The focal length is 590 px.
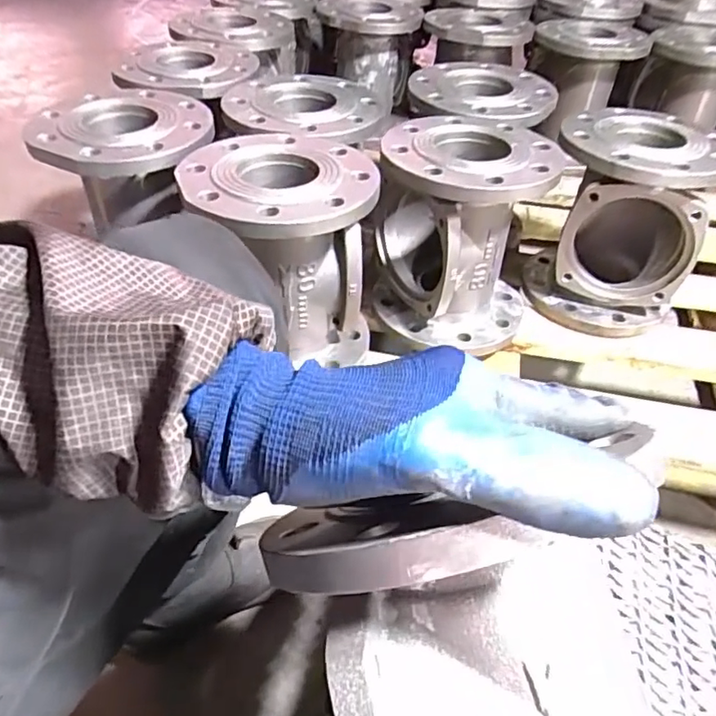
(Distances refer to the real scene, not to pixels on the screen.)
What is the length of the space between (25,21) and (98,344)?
8.146ft

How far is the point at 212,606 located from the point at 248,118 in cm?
53.5

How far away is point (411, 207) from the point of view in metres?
0.72

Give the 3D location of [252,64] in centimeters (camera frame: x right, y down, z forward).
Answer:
(-14.4, -40.0, 80.0)

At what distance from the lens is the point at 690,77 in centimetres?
95.9

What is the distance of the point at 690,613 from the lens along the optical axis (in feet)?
1.56

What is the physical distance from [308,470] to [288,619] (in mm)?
511

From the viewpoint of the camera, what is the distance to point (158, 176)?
59.7 cm

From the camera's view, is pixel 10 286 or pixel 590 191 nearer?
pixel 10 286

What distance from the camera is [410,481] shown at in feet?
0.63

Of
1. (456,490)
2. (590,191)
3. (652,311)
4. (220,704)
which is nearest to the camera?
(456,490)

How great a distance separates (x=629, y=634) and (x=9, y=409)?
466 millimetres

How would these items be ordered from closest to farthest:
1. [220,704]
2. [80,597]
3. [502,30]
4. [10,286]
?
1. [10,286]
2. [80,597]
3. [220,704]
4. [502,30]

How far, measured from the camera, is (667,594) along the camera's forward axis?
19.04 inches

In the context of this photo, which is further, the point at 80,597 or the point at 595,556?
the point at 595,556

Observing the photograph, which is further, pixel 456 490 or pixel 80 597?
pixel 80 597

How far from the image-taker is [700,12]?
1.00 m

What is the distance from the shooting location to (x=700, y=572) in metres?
0.50

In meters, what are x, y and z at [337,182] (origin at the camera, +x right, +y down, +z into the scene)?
(-0.020, -0.166, 0.554)

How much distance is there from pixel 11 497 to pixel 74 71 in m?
1.89

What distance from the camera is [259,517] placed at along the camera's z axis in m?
0.71

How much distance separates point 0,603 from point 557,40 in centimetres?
107.0

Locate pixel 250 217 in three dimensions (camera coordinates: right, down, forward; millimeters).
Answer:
(-93, -122, 510)
